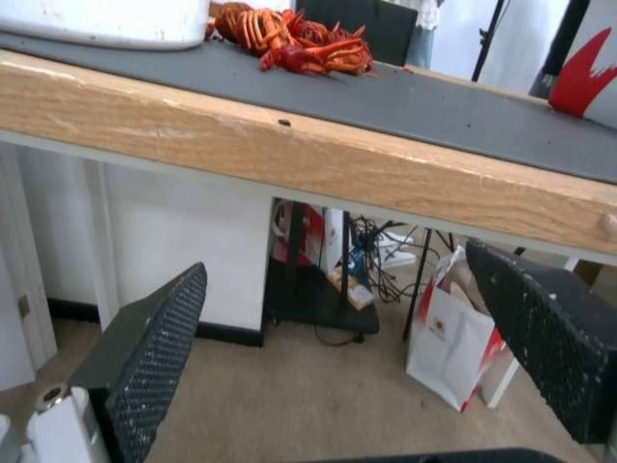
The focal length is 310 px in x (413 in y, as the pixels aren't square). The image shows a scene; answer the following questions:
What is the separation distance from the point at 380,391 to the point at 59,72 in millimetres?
1076

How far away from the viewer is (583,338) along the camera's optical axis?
6.9cm

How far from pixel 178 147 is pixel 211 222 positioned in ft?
2.616

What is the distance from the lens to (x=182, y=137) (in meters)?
0.139

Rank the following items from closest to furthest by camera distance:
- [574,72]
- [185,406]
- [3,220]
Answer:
[574,72]
[3,220]
[185,406]

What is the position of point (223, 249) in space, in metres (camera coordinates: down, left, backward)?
(0.026, 0.251, -0.942)

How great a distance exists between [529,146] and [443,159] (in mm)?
107

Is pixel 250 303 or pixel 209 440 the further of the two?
pixel 250 303

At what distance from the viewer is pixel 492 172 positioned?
15.1 cm

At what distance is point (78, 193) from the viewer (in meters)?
0.865

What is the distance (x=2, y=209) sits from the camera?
2.341 feet

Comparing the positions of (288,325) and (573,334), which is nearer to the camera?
(573,334)

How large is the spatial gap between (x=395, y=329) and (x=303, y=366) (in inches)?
17.10

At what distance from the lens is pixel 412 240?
1750mm

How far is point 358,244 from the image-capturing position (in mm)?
1388

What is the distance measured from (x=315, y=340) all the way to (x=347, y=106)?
1024 millimetres

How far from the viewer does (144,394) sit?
0.255 feet

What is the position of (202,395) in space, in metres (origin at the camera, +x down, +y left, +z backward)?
(0.349, 0.308, -0.920)

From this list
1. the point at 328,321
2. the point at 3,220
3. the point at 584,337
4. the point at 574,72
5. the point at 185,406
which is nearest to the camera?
the point at 584,337

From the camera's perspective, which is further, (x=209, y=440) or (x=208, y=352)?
(x=208, y=352)

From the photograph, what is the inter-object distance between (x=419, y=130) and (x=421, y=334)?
3.227 feet

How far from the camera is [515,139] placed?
0.220 metres

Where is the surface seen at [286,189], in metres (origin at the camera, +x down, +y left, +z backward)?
(-0.018, 0.010, -0.149)
